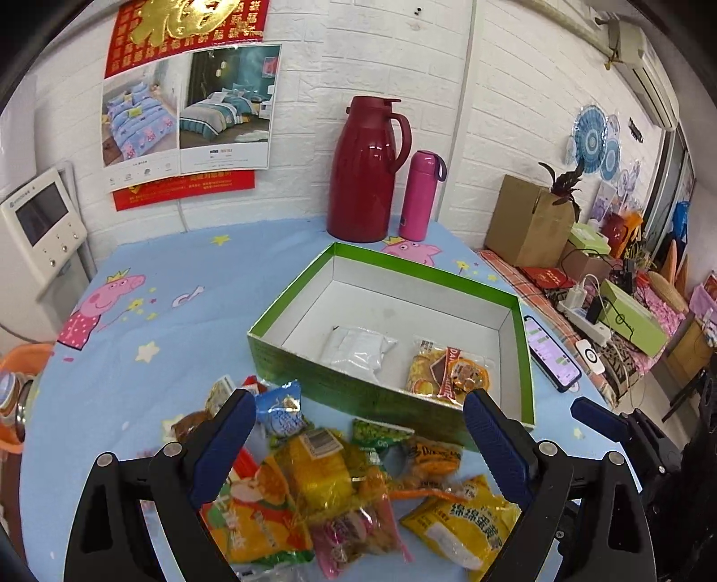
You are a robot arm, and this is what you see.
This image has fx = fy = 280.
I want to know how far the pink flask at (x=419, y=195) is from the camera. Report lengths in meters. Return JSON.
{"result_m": 0.521}
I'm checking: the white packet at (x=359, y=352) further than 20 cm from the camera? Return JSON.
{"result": true}
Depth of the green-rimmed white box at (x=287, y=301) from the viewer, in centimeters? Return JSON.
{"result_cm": 30.7}
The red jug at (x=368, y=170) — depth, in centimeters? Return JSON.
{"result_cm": 47.1}
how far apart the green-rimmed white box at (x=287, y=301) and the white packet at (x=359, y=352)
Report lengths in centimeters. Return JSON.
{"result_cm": 10.0}
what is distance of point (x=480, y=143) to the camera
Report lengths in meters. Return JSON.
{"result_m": 0.592}
